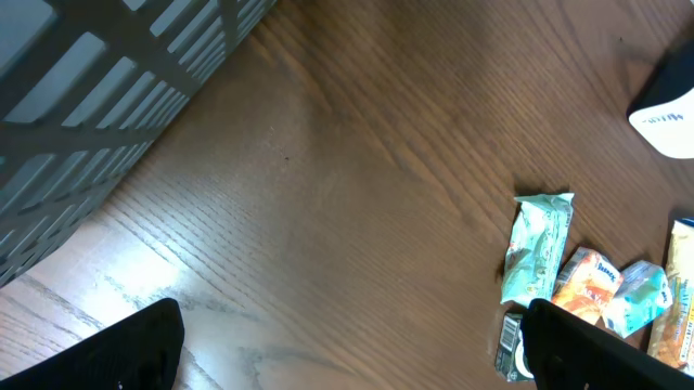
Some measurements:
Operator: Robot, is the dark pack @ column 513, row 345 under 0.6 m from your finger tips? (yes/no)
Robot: yes
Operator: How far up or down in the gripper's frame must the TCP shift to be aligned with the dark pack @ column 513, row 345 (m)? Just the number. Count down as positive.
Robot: 0.225
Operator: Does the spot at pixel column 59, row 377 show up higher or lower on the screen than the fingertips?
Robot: lower
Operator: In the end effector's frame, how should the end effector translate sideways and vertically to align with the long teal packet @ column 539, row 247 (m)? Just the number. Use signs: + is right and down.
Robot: [0.182, 0.120]
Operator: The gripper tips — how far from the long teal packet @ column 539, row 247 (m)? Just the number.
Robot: 0.303
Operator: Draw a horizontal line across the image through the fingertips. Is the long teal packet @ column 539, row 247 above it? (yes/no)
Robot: yes
